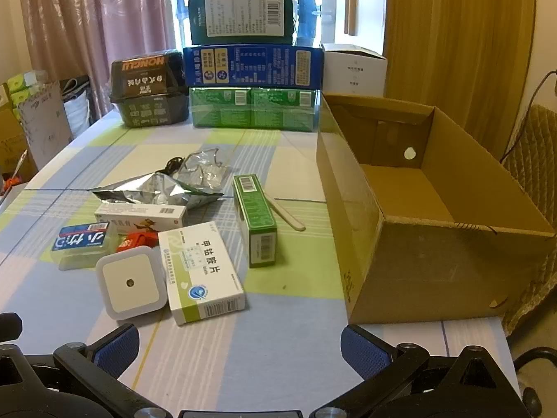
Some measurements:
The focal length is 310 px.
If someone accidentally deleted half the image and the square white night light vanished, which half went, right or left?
left
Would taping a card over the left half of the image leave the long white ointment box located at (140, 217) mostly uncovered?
no
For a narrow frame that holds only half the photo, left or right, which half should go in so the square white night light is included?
left
